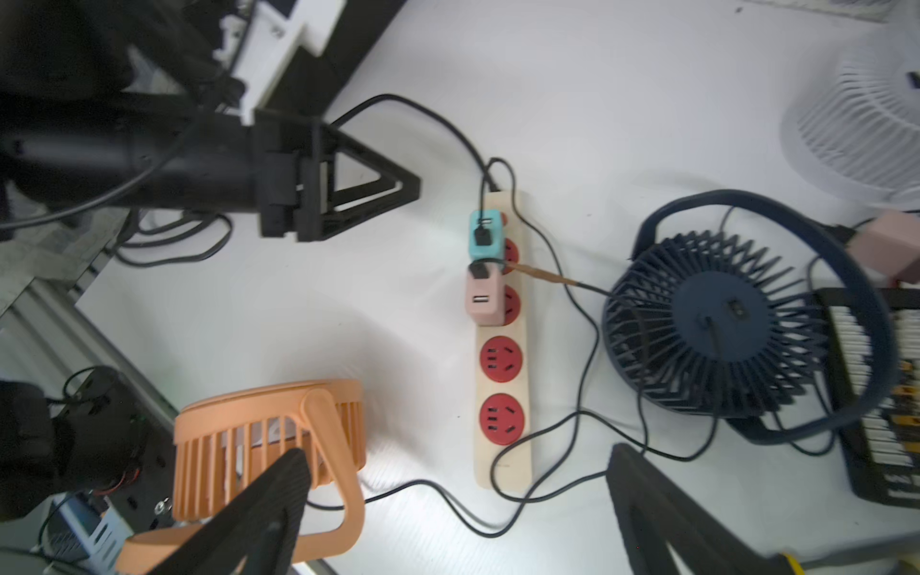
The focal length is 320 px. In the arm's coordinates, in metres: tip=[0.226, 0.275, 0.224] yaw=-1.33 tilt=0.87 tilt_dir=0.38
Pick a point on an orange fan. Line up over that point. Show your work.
Orange fan: pixel (268, 428)
Where the gripper would land: (495, 440)
Error right in the image ≈ -0.148 m
Error up in the image ≈ 0.008 m
Image right, in the arm's axes = (cos(yaw), sin(yaw)) = (cos(-1.33), sin(-1.33)) = (0.238, -0.971)
Image up, in the arm's axes = (-sin(yaw), cos(yaw)) = (0.971, 0.238)
Move = error right × image right + error up × image up = -0.148 × (0.238, -0.971) + 0.008 × (0.971, 0.238) = (-0.027, 0.146) m
Goal = tip + move = (0.226, 0.275) + (-0.027, 0.146) = (0.199, 0.421) m
Length of the move = √((-0.027)² + 0.146²) = 0.148 m
Lined up before the move (within 0.02 m)? 0.148 ≥ 0.02, so no
